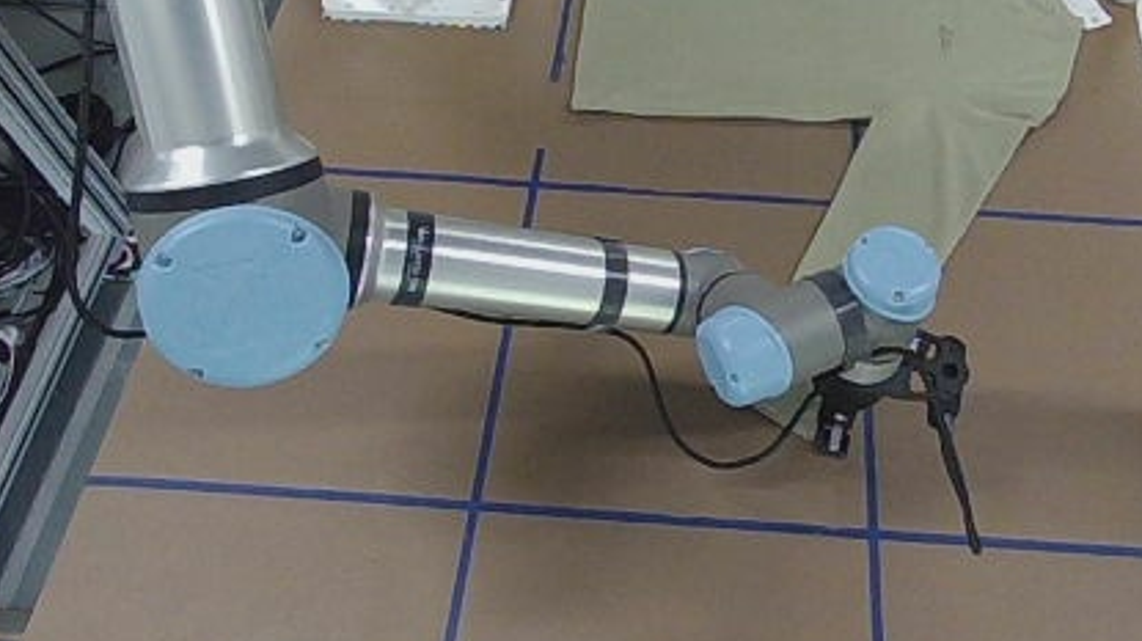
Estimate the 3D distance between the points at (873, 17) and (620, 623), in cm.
87.2
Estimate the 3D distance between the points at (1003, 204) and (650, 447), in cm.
52.7
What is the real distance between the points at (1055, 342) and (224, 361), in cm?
87.0
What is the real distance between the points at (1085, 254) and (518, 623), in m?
0.75
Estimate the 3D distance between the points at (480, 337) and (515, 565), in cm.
25.8
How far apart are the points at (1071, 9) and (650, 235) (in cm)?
70.1
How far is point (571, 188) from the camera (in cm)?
125.1
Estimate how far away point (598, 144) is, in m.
1.29
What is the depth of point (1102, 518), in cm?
101.4
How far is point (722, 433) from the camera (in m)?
1.06
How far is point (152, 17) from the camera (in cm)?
57.8
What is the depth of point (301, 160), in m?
0.62
